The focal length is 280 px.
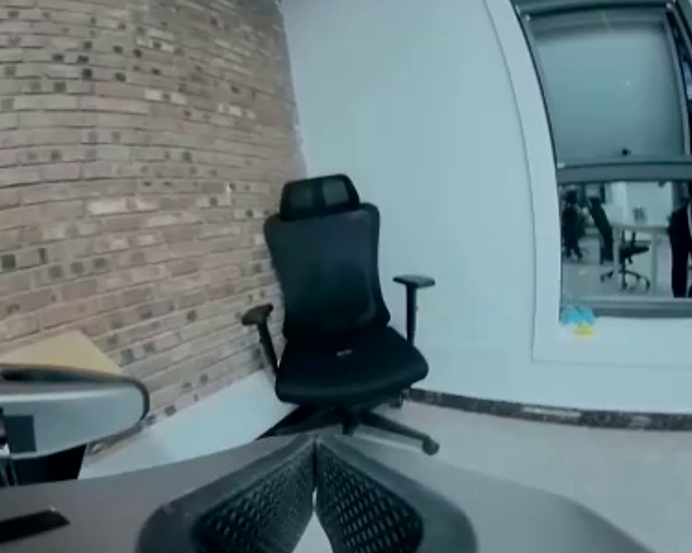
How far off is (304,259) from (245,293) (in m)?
0.299

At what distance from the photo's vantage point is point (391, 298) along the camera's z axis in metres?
1.361

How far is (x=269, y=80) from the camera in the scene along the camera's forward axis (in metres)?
1.275

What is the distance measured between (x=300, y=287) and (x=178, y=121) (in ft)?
2.780

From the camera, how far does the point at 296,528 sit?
0.078 m

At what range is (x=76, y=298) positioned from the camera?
601 millimetres

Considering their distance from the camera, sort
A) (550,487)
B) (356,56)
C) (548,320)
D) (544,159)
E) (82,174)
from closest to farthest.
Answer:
(82,174), (550,487), (544,159), (548,320), (356,56)

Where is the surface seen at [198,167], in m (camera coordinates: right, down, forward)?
(-0.559, -0.433, 0.963)

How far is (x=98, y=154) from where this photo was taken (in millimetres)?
654

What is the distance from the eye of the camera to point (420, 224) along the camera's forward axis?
1225mm

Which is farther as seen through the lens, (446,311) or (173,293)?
(446,311)

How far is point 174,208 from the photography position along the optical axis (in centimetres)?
88.3

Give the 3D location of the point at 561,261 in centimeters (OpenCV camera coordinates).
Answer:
(86.6, -7.1, 99.1)

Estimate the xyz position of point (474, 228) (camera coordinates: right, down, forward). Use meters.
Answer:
(0.529, -0.201, 1.108)

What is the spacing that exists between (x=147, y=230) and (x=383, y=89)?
45.79 inches

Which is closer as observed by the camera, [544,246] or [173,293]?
[173,293]

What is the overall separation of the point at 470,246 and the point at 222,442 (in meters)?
1.293

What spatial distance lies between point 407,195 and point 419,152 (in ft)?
0.629

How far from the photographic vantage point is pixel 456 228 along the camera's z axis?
3.764 feet

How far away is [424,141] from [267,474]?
1305 mm

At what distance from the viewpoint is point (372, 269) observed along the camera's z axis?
1.253 metres

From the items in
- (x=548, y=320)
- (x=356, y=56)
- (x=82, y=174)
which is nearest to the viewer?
(x=82, y=174)
